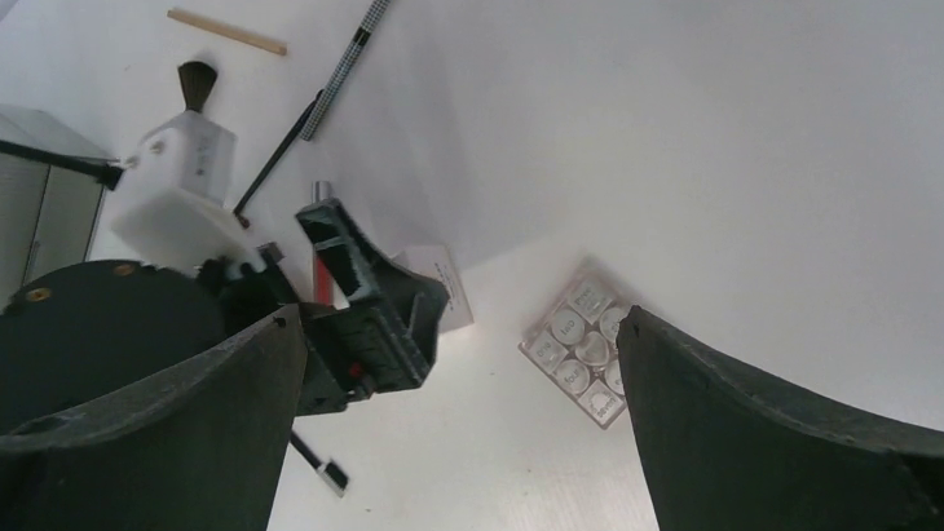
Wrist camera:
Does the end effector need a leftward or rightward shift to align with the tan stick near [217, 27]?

Left.

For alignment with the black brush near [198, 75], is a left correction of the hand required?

Yes.

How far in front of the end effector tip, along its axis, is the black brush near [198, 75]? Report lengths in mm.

333mm.

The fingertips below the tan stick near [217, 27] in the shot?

Yes.

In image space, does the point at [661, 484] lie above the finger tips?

No.

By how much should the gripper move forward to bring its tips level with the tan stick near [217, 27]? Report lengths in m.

0.367m.

